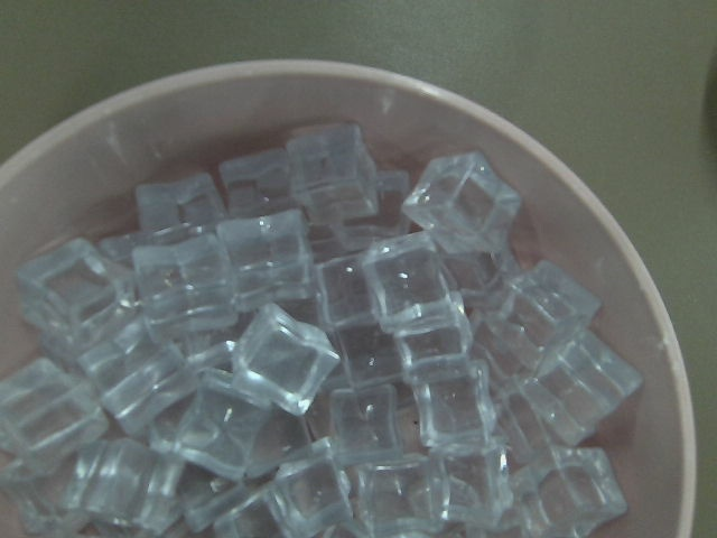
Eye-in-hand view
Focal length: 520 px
Estimate the distance between the camera and pixel (109,219). Reply in plain English. Answer: Pixel (109,219) has a depth from the camera of 0.155 m.
How much is the distance from pixel (115,484) to pixel (109,219)? Reply in plain English. Answer: Straight-line distance, pixel (115,484) to pixel (109,219): 0.078 m.
Tell me how far it is between pixel (54,502) and pixel (73,166). Reply in plain English. Answer: The 3D distance between pixel (54,502) and pixel (73,166) comes to 0.097 m.
